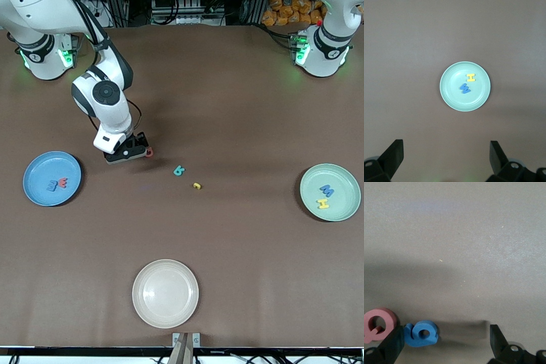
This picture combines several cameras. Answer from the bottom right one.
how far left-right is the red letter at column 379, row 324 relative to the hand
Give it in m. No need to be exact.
Left 0.07 meters.
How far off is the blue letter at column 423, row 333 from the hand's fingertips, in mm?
27 millimeters.
